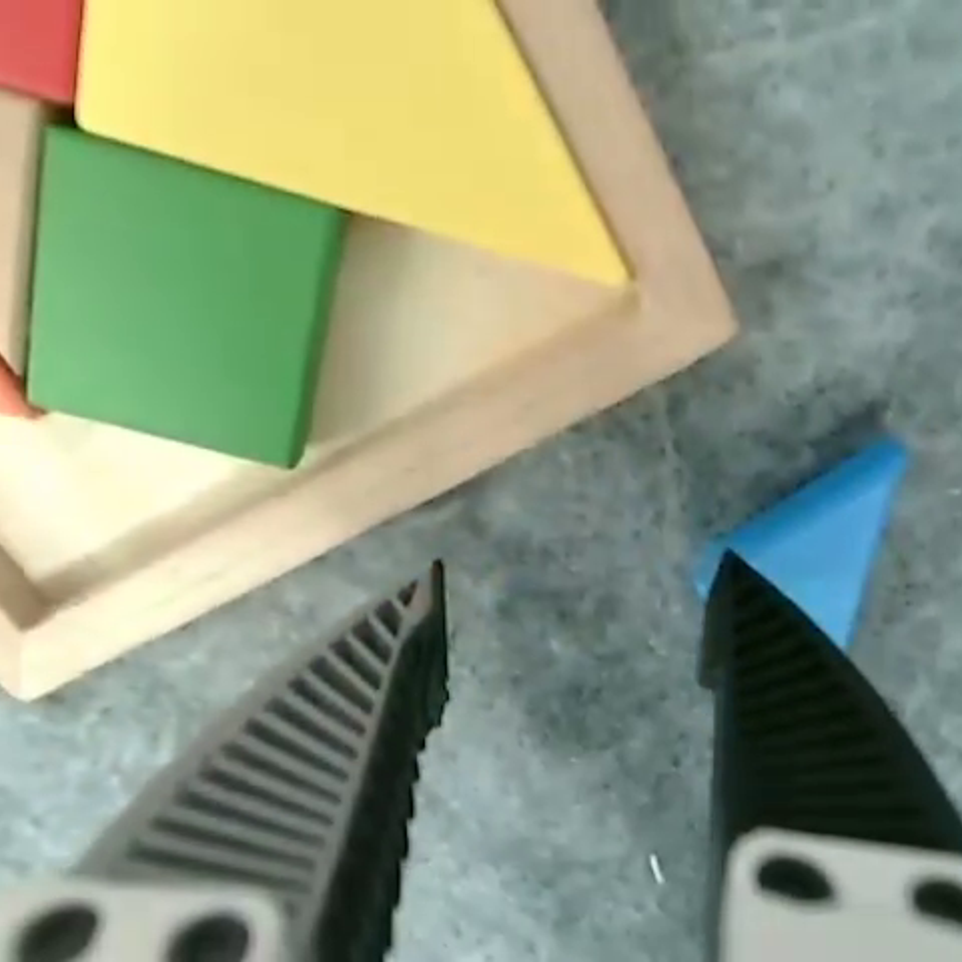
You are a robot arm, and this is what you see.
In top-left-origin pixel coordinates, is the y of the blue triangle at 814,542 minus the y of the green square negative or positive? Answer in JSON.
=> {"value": "positive"}
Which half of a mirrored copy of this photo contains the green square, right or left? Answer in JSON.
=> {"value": "right"}
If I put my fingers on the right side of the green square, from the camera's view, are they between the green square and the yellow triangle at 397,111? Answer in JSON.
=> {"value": "yes"}
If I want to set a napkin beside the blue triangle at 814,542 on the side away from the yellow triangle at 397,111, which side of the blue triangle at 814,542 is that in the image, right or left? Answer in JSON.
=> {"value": "right"}
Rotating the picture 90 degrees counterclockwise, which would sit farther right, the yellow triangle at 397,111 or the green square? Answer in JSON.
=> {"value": "the green square"}
